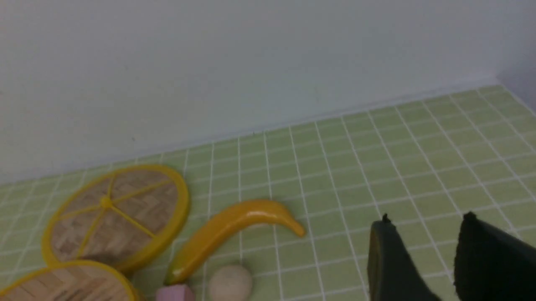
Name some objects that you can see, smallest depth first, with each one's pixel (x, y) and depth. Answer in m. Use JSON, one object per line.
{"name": "beige round object", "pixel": [234, 282], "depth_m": 0.448}
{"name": "yellow banana", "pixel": [238, 216], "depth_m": 0.511}
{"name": "round brown woven lid", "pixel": [122, 220], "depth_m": 0.551}

